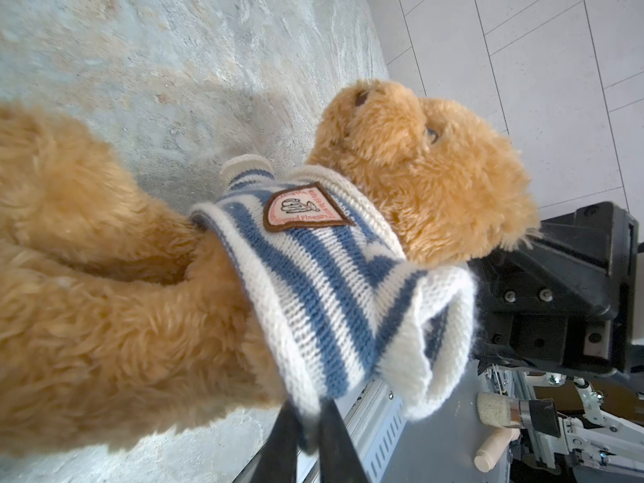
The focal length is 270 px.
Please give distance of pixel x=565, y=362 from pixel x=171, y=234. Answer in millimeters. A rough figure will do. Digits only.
235
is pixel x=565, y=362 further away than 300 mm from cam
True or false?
False
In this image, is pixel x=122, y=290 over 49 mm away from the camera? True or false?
True
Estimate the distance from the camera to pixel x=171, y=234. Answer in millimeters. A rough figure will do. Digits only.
114
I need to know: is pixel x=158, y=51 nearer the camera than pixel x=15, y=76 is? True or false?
False
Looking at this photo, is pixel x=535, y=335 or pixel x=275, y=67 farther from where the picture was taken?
pixel x=275, y=67
